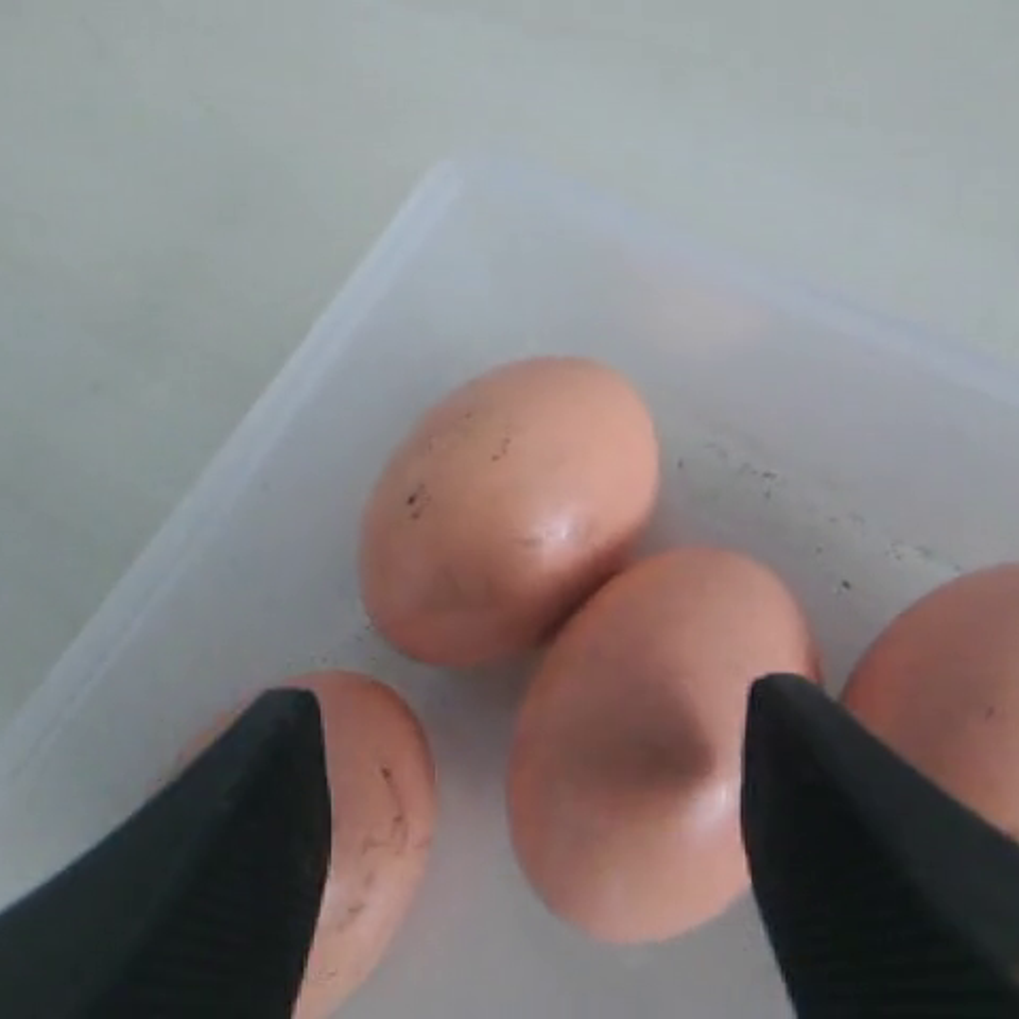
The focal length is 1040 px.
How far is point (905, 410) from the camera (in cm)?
19.4
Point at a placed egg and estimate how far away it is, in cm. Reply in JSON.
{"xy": [510, 504], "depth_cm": 15.4}
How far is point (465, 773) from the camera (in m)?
0.183
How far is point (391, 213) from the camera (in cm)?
23.4
